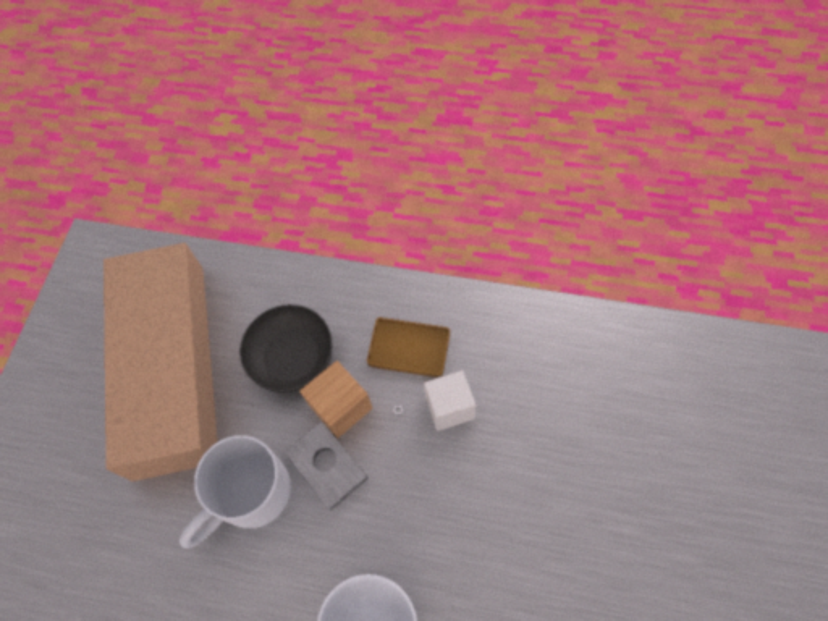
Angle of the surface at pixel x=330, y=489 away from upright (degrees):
90°
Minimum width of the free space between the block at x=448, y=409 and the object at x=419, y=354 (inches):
0.7 inches
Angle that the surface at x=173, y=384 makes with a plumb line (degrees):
90°
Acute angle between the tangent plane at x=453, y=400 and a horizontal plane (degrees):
0°
